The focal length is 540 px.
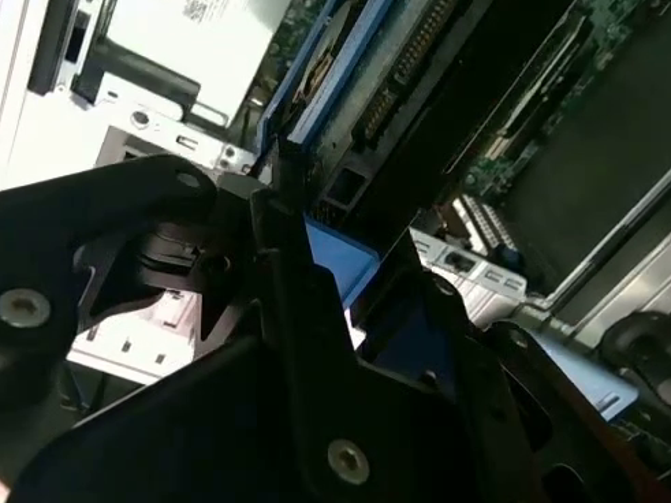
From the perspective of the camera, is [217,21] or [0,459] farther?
[217,21]

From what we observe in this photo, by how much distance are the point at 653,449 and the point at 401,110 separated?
2.281 m

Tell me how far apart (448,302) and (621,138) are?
318 mm

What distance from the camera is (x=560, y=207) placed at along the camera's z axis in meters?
0.409

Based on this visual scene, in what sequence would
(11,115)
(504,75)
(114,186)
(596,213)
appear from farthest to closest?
1. (11,115)
2. (596,213)
3. (504,75)
4. (114,186)

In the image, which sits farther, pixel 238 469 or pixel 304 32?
pixel 304 32

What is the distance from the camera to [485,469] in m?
0.079

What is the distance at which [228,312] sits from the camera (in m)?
0.104

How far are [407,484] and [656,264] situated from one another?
23.46 inches

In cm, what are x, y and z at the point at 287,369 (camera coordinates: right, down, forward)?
(-0.7, 1.6, 7.6)

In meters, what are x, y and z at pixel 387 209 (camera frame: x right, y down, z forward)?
(0.013, -0.010, 0.133)

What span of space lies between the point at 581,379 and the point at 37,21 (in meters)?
0.637

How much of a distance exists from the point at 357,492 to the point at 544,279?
13.54 inches

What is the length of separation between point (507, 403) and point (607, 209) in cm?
30.3

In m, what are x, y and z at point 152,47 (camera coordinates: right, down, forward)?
(-0.093, -0.104, 0.264)

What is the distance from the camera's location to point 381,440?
0.073 metres

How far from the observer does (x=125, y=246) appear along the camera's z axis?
0.328 feet

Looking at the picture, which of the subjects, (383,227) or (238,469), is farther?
(383,227)

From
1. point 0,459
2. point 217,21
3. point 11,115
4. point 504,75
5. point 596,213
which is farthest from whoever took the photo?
point 11,115

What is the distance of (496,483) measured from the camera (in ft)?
0.255

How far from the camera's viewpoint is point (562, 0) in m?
0.107

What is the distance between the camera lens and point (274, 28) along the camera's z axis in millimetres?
265

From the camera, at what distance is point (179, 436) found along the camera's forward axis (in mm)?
67
